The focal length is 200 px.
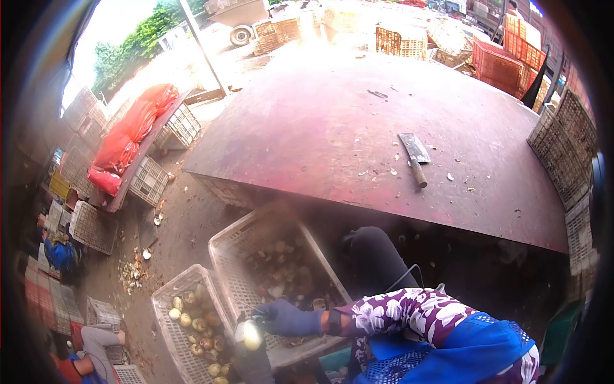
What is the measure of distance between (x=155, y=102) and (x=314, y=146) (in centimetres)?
148.1

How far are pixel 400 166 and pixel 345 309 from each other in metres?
0.461

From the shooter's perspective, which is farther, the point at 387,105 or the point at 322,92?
the point at 322,92

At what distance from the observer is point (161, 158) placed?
1438mm

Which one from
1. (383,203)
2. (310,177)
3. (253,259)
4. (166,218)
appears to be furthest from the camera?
(166,218)

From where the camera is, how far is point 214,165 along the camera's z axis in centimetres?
71.5

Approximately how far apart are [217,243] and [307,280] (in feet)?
1.297

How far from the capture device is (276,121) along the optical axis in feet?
2.527

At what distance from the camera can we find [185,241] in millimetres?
1012

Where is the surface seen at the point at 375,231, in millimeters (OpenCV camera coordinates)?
(148, 60, 397)

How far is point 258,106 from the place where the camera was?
0.857 meters

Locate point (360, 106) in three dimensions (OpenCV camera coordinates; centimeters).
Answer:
(23.3, -40.9, 74.7)

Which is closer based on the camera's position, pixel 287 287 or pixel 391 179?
pixel 391 179

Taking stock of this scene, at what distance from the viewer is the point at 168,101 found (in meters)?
1.191

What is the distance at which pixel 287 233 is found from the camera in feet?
2.940

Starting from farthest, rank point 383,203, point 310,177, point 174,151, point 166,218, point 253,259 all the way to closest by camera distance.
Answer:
point 174,151 → point 166,218 → point 253,259 → point 310,177 → point 383,203

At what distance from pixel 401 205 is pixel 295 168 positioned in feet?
1.145

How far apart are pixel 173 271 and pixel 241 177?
82.2cm

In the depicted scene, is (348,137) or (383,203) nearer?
(383,203)

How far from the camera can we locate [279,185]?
2.031 feet

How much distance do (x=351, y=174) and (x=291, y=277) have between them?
0.501 metres

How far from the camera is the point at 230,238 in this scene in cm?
72.5

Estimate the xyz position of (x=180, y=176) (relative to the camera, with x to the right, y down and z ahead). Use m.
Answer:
(-0.953, -0.197, 1.274)
